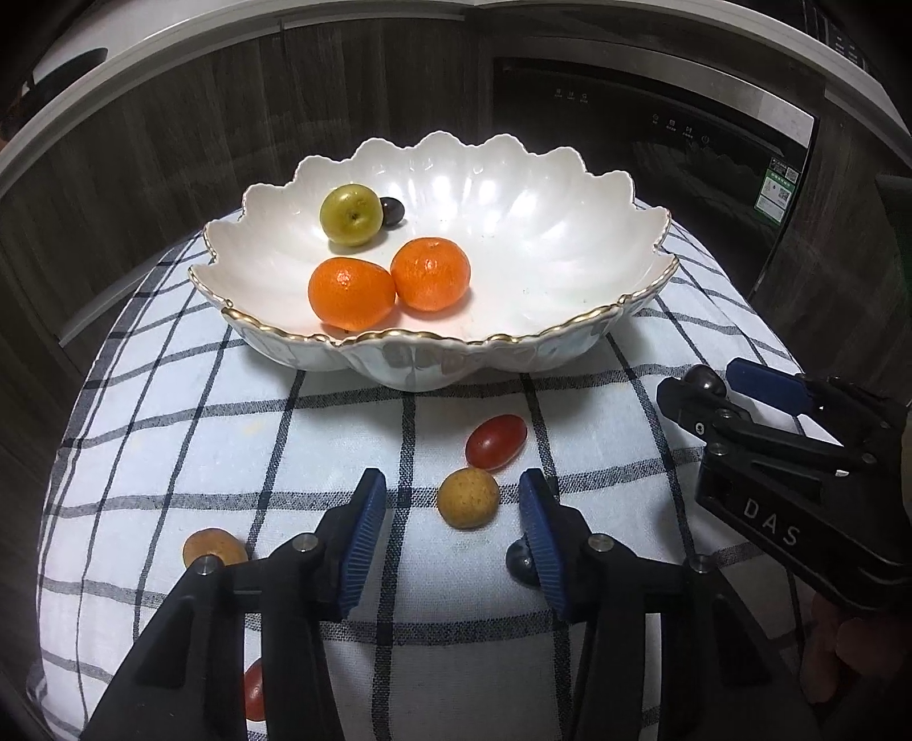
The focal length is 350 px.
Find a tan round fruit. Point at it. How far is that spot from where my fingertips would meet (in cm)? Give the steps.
Where the fingertips would meet: at (451, 479), depth ≈ 13.1 cm
Tan round fruit: at (468, 497), depth ≈ 11.9 cm
Ahead = object depth - fingertip depth = 11.9 - 13.1 = -1.2 cm
Right of the fingertips ≈ 0.6 cm
Down from the fingertips ≈ 0.4 cm
Distance = √(ahead² + right² + down²) = √((-1.2)² + 0.6² + 0.4²) = 1.4 cm
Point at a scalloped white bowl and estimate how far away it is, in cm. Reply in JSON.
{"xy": [570, 342], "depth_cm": 11.5}
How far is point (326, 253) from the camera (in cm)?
24.2
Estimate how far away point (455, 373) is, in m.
0.125
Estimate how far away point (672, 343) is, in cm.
18.6
